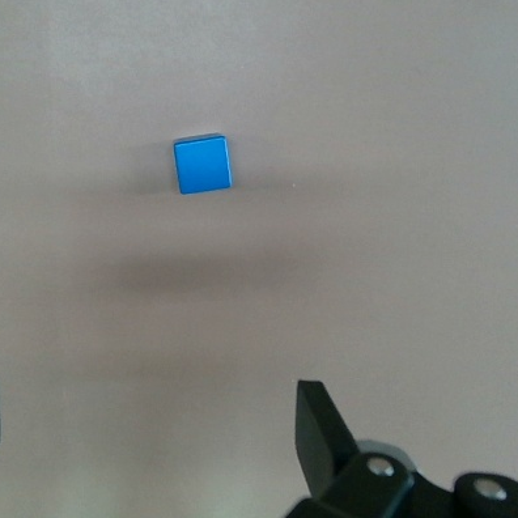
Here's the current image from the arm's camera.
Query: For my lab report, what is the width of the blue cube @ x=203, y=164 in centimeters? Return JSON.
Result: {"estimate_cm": 4.9}
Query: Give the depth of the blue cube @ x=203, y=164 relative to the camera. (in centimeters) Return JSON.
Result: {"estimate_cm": 47.9}
